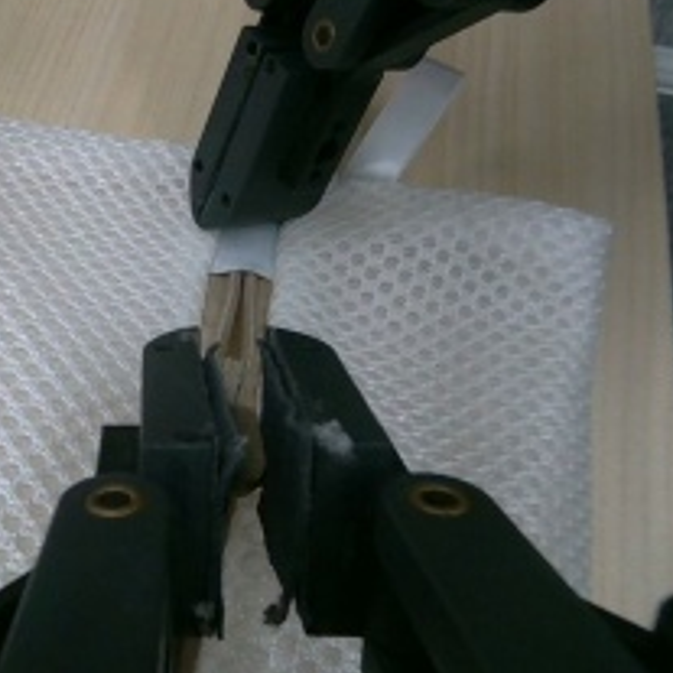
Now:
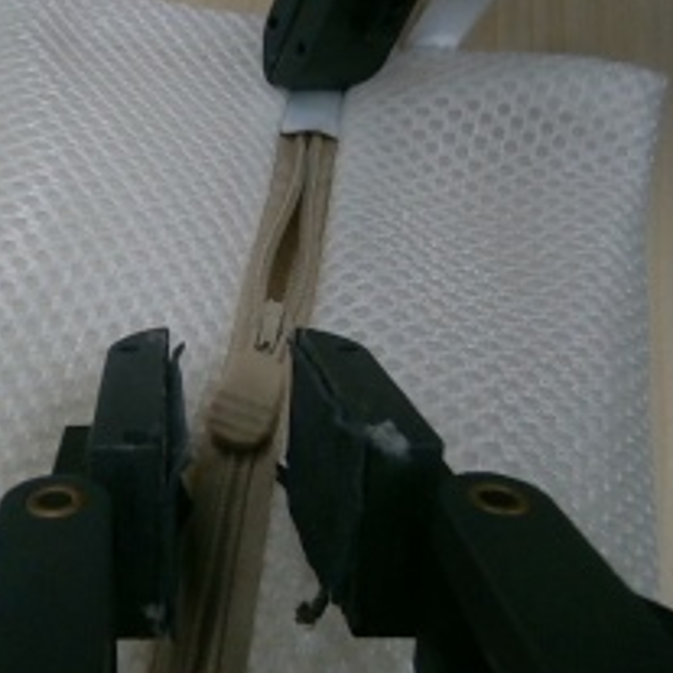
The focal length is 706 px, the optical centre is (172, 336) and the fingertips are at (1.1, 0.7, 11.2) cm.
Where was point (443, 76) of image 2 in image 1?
[380, 218]
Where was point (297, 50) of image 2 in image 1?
[222, 200]
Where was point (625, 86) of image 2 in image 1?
[568, 234]
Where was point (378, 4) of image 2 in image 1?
[304, 162]
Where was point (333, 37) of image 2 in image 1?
[260, 187]
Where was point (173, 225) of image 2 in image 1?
[93, 369]
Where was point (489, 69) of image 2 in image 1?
[427, 212]
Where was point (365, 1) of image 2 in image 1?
[293, 154]
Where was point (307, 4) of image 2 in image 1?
[230, 154]
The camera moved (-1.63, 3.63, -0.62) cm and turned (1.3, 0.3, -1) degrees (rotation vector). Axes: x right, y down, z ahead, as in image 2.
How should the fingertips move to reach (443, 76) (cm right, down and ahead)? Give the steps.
Same point in image 1: (380, 218)
Lens distortion: small
With the camera's turn undone = (380, 218) rotated by (-1.3, -0.3, 1) degrees = (377, 238)
Parallax in y = 238 − 76 = 162 px
Pixels from centre = 238 − 336 = -98 px
Depth = (focal length × move down − pixels from centre × move ahead) / parallax = (706 × 3.63 − (-98) × (-0.62)) / 162 = (2562.78 − 60.76) / 162 = 2502.02 / 162 = 15.4 cm
Right of the camera = (x − centre x) × depth / focal length = (443 − 172) × 15.4 / 706 = 5.9 cm
Down from the camera = (y − centre y) × depth / focal length = (76 − 336) × 15.4 / 706 = -5.7 cm
Offset = (right, down, depth) − fingertips = (5.9, -5.7, 15.4) − (1.1, 0.7, 11.2) = (4.8, -6.4, 4.2) cm
Between the fingers? no
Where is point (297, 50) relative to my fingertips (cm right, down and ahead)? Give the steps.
Same point in image 1: (222, 200)
Lens distortion: small
With the camera's turn undone = (222, 200) rotated by (-1.3, -0.3, 1) degrees = (220, 217)
Parallax in y = 217 − 50 = 167 px
Pixels from centre = 217 − 336 = -119 px
Depth = (focal length × move down − pixels from centre × move ahead) / parallax = (706 × 3.63 − (-119) × (-0.62)) / 167 = (2562.78 − 73.78) / 167 = 2489 / 167 = 14.9 cm
Right of the camera = (x − centre x) × depth / focal length = (297 − 172) × 14.9 / 706 = 2.6 cm
Down from the camera = (y − centre y) × depth / focal length = (50 − 336) × 14.9 / 706 = -6.0 cm
Offset = (right, down, depth) − fingertips = (2.6, -6.0, 14.9) − (1.1, 0.7, 11.2) = (1.5, -6.7, 3.7) cm
Between the fingers? no
